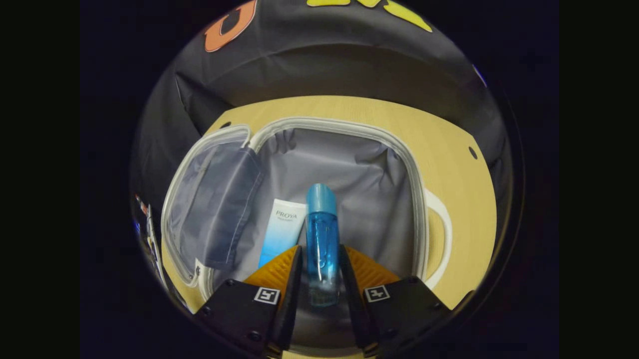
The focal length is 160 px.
(1) Which of the spot at pixel (336, 149) and the blue bottle at (322, 224) is the camera farther from?
a) the spot at pixel (336, 149) b) the blue bottle at (322, 224)
Solution: a)
(2) Say how much deeper the spot at pixel (253, 92) sits than the spot at pixel (252, 78).
a) 7 inches b) 2 inches c) 4 inches d) 11 inches
Solution: b)
(3) Estimate how far from the lens the spot at pixel (287, 172) is.
a) 3 inches b) 10 inches c) 6 inches d) 17 inches
Solution: b)
(4) So how far away from us is the spot at pixel (203, 96) in this picture?
a) 4 inches b) 24 inches c) 7 inches d) 13 inches
Solution: d)
